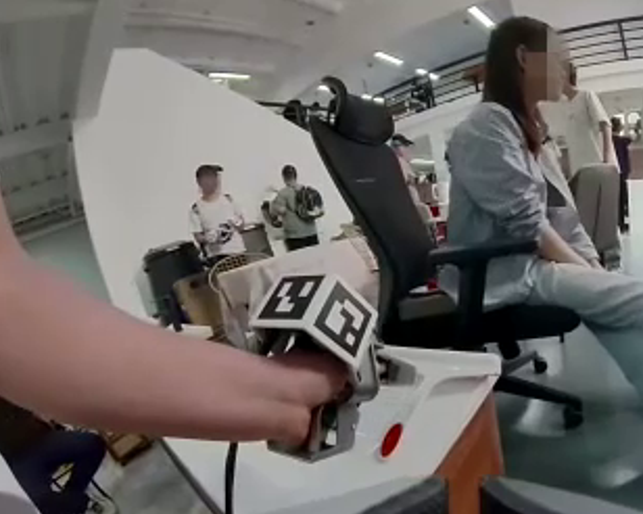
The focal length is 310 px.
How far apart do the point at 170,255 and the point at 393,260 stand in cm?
307.2

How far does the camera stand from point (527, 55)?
0.609 m

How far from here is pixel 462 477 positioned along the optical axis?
341 millimetres

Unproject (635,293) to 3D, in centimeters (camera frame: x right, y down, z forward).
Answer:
(62.4, 4.7, 42.5)

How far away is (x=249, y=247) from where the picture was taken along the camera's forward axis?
155.33 inches

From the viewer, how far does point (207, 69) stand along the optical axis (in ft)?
20.347

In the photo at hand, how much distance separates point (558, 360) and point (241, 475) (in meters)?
1.293

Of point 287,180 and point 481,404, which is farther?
point 287,180

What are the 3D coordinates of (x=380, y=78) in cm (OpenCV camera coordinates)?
(99.3, -379.4, 649.1)

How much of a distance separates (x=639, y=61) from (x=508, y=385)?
18.959ft

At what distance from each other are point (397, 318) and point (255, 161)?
13.797 feet

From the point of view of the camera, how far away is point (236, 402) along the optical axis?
23.6 centimetres

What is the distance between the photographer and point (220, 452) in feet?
1.506

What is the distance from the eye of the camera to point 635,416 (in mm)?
553

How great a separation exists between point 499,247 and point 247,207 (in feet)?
13.494

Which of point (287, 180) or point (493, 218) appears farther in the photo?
point (287, 180)

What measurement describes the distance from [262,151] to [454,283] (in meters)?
4.443

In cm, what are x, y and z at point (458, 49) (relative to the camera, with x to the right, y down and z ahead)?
(227.2, -423.1, 549.6)

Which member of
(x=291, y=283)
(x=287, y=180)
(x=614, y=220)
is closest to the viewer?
(x=291, y=283)

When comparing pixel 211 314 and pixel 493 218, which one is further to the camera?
pixel 211 314

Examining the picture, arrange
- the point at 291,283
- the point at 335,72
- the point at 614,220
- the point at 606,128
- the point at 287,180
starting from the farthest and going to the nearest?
the point at 335,72
the point at 287,180
the point at 606,128
the point at 614,220
the point at 291,283

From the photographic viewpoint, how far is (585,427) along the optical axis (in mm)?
631

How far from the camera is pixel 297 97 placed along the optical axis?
7138 mm
